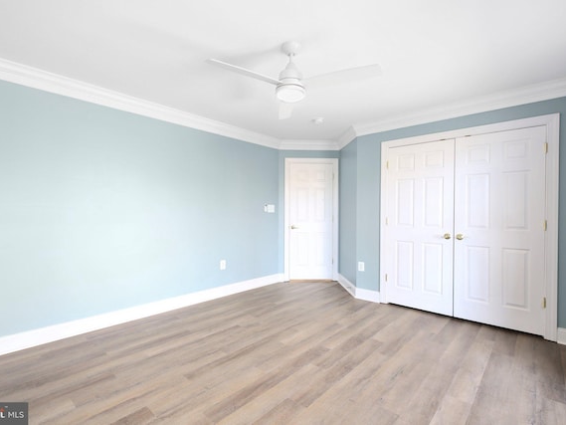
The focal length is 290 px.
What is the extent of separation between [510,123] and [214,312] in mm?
3843

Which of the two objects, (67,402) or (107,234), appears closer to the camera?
(67,402)

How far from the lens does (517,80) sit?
8.82ft

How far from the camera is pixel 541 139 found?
9.26ft

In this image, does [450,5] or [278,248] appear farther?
[278,248]

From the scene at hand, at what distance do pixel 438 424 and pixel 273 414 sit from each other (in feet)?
3.14

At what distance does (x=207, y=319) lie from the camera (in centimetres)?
320

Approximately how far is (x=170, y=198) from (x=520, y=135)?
389cm

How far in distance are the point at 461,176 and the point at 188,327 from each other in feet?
11.3

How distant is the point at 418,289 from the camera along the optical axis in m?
3.59

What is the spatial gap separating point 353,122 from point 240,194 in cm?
193

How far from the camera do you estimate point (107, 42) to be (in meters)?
2.10

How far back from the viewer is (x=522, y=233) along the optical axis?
115 inches

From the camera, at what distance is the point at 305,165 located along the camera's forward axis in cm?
500

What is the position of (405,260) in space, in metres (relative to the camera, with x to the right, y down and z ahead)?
(1.56, 0.61, 3.70)

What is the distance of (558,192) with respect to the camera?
108 inches

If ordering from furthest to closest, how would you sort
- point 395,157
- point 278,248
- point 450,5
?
1. point 278,248
2. point 395,157
3. point 450,5

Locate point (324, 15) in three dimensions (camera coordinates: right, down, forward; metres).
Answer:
(0.26, -1.24, 1.80)

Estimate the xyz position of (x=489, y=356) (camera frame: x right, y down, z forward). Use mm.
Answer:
(1749, 1222, 2457)

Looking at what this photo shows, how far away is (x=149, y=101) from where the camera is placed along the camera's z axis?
10.6 feet

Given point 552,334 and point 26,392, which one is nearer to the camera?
point 26,392

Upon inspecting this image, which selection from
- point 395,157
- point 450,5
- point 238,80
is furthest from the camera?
point 395,157

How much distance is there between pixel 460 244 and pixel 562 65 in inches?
72.2
